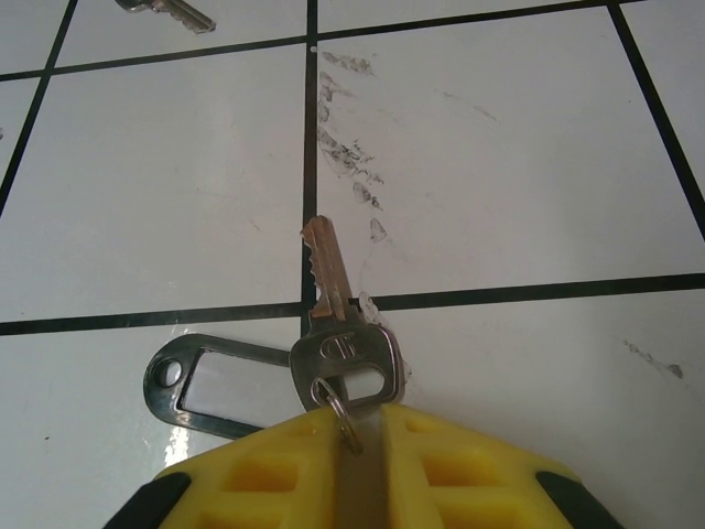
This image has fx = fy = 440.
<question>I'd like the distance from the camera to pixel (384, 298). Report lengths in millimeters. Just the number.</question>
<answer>109</answer>
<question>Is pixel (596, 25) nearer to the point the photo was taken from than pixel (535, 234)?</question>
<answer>no</answer>
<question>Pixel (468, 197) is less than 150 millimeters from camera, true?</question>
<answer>yes</answer>
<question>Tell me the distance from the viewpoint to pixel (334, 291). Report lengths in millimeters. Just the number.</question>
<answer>111</answer>
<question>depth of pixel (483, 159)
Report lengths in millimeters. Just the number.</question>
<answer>123</answer>
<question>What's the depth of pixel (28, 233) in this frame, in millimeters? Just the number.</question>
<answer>131</answer>
